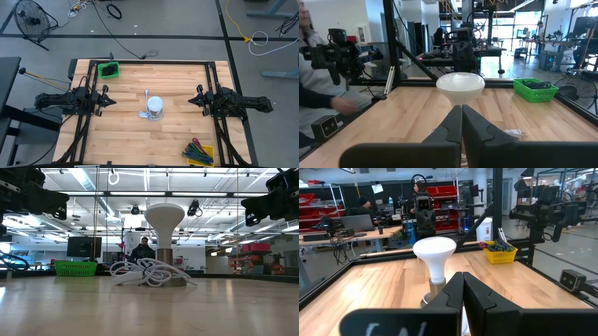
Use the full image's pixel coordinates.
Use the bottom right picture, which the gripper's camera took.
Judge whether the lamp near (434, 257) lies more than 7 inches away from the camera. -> yes
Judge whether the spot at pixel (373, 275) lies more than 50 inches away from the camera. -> no
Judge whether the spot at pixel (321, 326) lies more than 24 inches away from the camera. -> no
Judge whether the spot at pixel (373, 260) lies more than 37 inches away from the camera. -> no
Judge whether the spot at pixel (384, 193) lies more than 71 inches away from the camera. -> yes
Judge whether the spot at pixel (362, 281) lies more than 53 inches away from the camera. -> no
